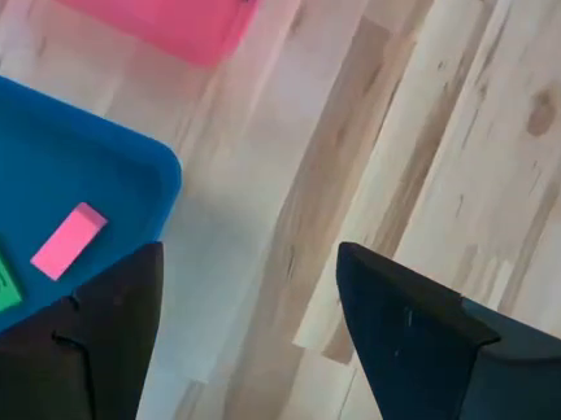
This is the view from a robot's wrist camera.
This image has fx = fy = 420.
the pink eraser maximum length (inches) ... 2
estimated depth of the pink eraser (inches) ... 11
